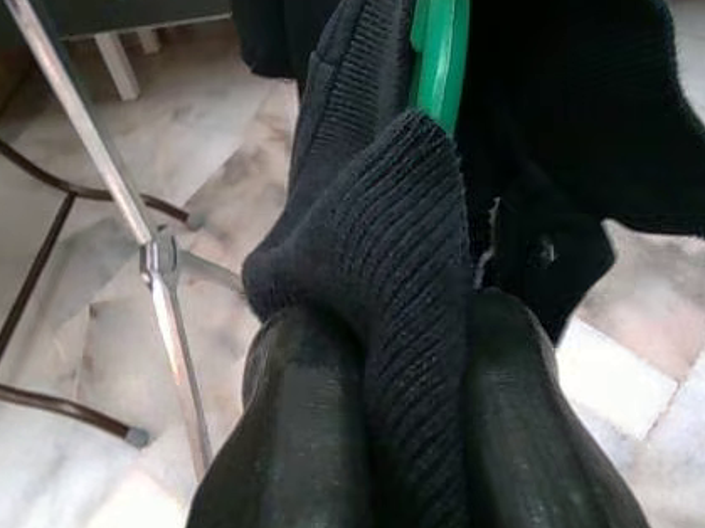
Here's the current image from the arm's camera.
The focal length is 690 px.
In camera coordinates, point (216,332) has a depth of 107.8 centimeters.
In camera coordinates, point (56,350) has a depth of 110.3 centimeters.
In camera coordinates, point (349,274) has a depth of 7.1 centimeters.
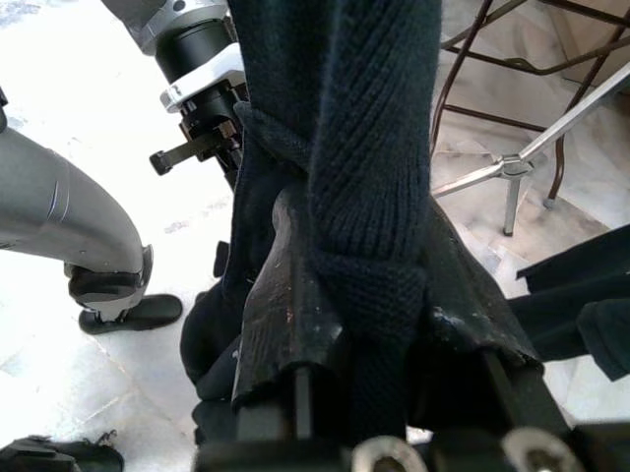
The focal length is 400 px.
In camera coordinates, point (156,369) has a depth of 77.5 centimeters.
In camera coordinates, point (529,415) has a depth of 7.0 centimeters.
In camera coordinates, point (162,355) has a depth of 78.7 centimeters.
